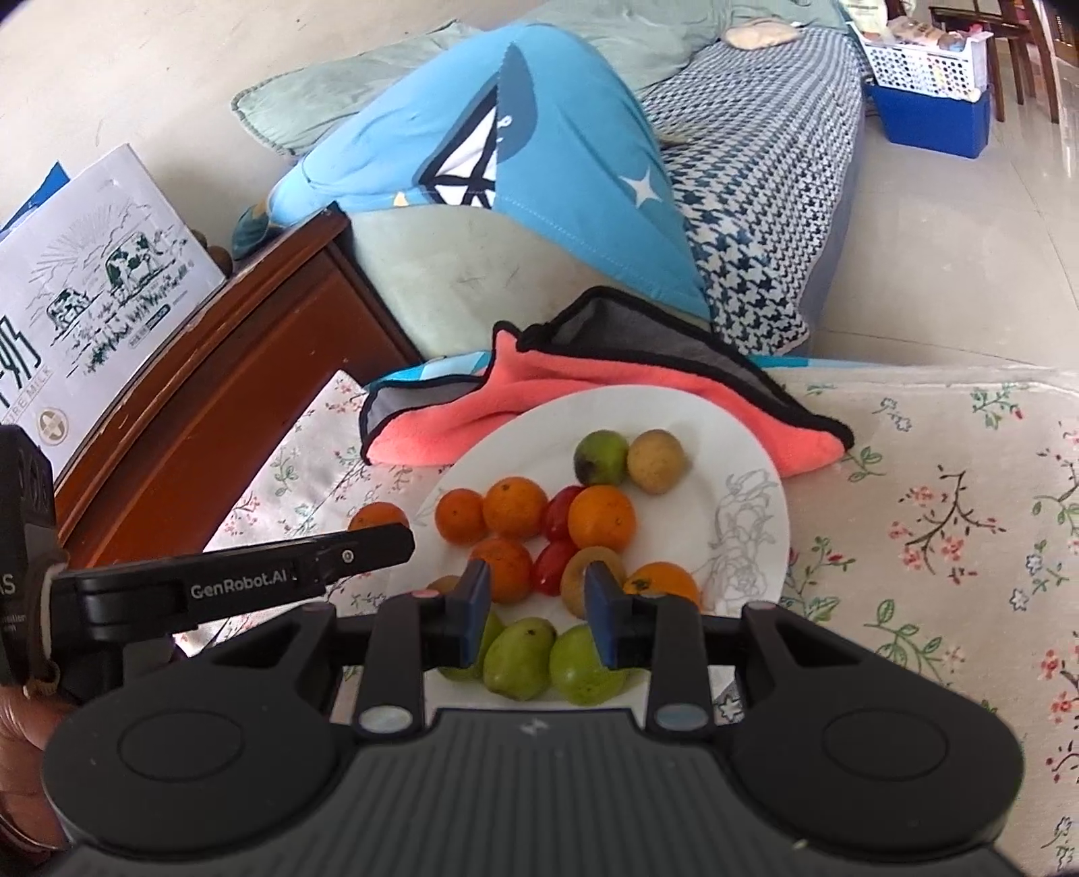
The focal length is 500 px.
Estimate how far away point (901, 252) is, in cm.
74.6
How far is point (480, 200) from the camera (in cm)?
30.7
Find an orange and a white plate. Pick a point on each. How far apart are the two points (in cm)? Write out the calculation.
Orange: pixel (601, 513), depth: about 21.3 cm
White plate: pixel (721, 525), depth: about 20.2 cm
Offset in the image plane: about 5.1 cm
Depth offset = 21.3 - 20.2 = 1.1 cm
Distance = sqrt(offset in the image plane^2 + depth offset^2) = sqrt(5.1^2 + 1.1^2) = 5.2 cm
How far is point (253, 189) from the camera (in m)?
0.63
